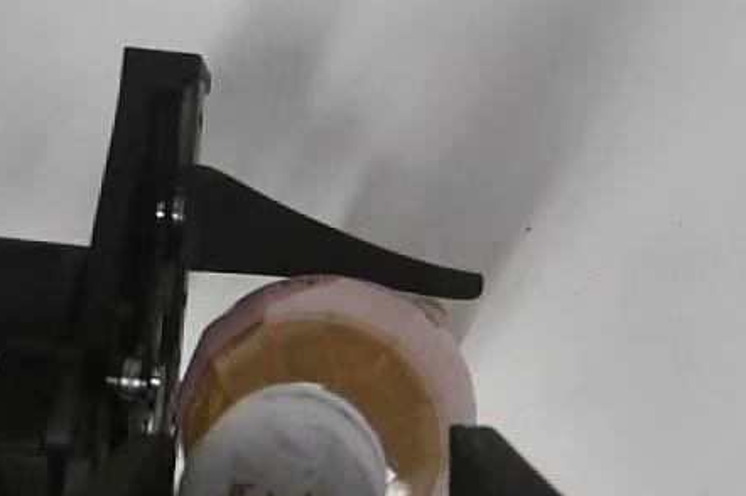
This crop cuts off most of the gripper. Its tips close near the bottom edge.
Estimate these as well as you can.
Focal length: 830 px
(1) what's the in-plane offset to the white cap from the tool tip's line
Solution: left: 5 mm and up: 1 mm
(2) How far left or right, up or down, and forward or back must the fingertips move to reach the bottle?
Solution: right: 2 mm, up: 7 mm and forward: 16 mm
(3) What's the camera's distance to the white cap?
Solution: 119 mm
